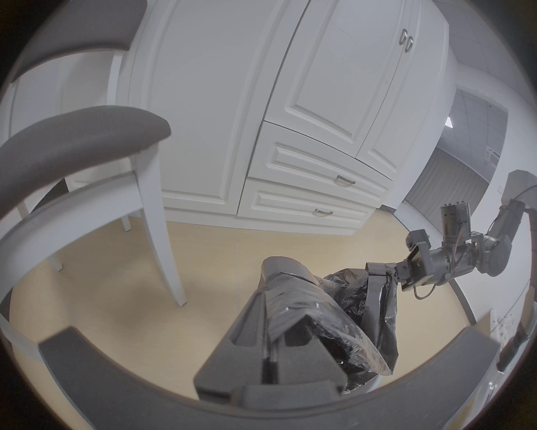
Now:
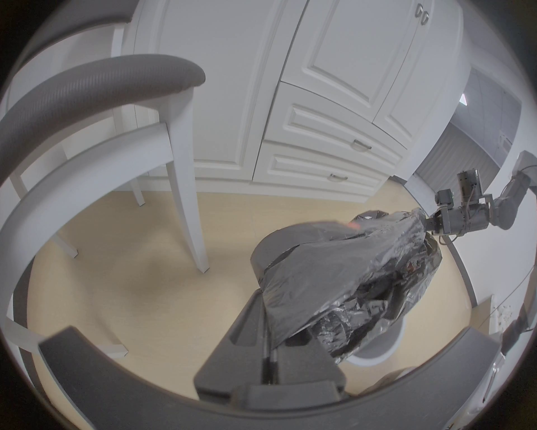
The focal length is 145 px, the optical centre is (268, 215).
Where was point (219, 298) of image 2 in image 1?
[195, 333]
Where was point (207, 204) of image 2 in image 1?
[191, 236]
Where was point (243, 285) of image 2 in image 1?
[218, 321]
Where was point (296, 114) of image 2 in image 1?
[279, 153]
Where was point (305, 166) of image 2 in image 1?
[290, 202]
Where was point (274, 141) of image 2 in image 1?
[257, 178]
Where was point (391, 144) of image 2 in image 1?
[375, 177]
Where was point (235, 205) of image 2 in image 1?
[219, 238]
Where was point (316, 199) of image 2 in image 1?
[302, 233]
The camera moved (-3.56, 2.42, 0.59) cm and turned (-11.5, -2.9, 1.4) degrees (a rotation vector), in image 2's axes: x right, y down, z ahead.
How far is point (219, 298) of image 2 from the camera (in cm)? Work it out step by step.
Match in image 1: (195, 333)
Lens distortion: too large to triangulate
Depth by eye ≈ 34.9 cm
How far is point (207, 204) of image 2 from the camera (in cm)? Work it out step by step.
Match in image 1: (191, 236)
Lens distortion: too large to triangulate
Depth by eye ≈ 54.3 cm
